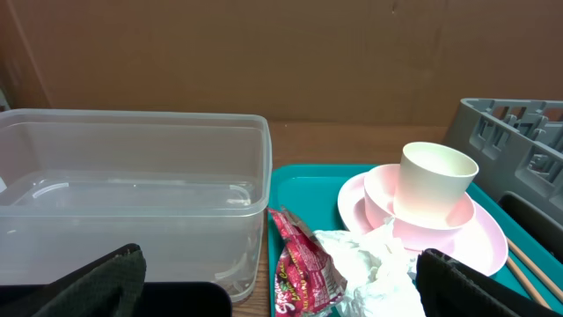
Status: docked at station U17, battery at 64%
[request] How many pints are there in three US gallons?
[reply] There are 24 pints in three US gallons.
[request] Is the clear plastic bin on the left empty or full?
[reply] The clear plastic bin looks empty.
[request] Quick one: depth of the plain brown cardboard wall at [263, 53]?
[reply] Approx. 55.1 centimetres
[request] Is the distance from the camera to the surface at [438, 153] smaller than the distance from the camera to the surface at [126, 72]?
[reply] Yep
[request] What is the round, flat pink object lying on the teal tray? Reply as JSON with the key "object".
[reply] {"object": "plate"}
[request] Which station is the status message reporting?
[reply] Station U17
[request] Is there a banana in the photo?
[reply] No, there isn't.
